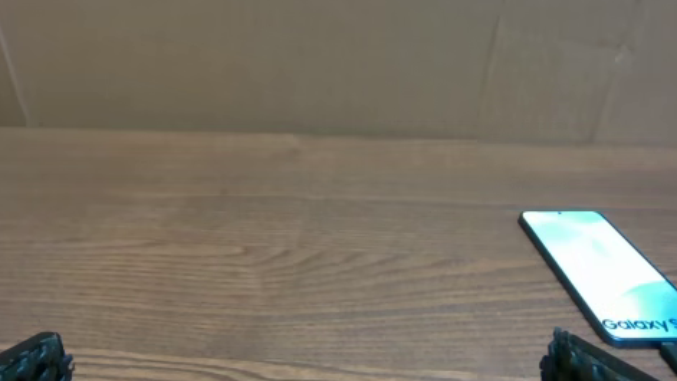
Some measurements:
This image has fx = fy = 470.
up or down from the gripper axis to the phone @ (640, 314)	Down.
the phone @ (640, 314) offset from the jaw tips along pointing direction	182 mm.
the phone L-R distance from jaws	Right by 240 mm.
